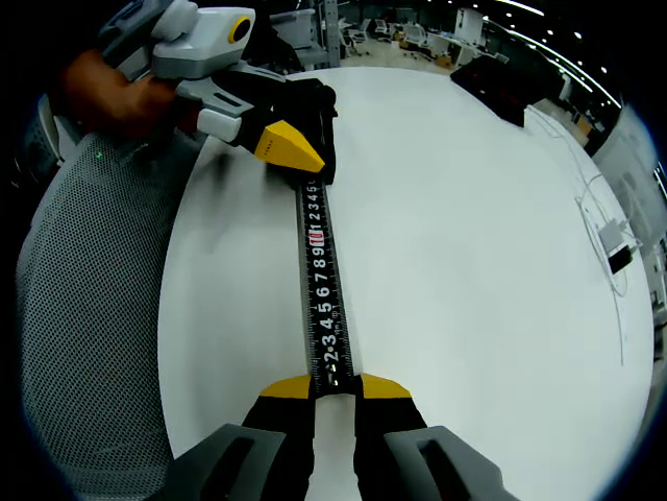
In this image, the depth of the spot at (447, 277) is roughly 14.7 centimetres.
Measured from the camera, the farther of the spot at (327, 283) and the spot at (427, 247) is the spot at (427, 247).
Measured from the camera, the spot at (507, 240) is 15.7 centimetres away.
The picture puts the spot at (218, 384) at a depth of 12.2 centimetres.
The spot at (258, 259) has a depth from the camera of 15.7 centimetres.
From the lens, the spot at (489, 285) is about 14.3 centimetres away.
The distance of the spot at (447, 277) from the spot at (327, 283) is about 8.9 centimetres.
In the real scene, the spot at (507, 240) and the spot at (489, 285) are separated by 5.5 centimetres, point to point.
